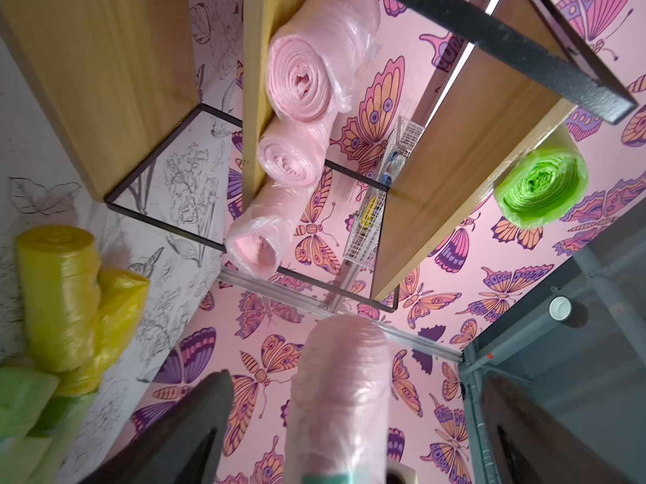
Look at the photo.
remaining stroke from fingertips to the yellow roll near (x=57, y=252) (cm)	14.4
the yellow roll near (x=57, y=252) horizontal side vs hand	left
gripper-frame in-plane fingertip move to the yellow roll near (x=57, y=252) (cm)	left by 26.2 and down by 3.4
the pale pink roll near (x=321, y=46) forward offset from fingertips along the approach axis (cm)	12.5
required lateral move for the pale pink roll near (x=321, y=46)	left
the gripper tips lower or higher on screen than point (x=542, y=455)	higher
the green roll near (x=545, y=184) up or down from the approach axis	up
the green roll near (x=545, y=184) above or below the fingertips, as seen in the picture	above
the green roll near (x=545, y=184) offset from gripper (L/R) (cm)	right by 13.0
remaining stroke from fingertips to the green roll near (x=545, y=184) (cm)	12.4
